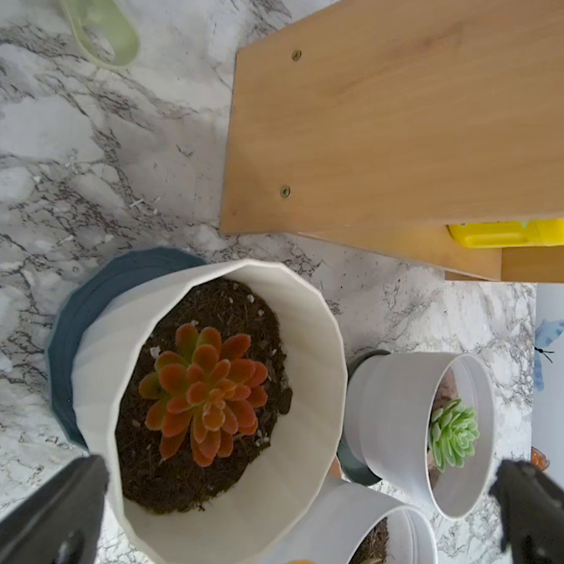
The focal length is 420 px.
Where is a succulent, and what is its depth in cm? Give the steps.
Pixel: (205, 382)
Opposite edges: (140, 383), (256, 407)
Size in pixels = √((256 - 140)² + (407 - 383)²) = 118 px
Real size ≈ 6.0 cm
Distance = focal length · real size / size in pixels = 420 · 6.0 / 118 = 21.4 cm
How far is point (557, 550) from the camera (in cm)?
7.0
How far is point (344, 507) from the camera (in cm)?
29.0
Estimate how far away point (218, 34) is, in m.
0.346
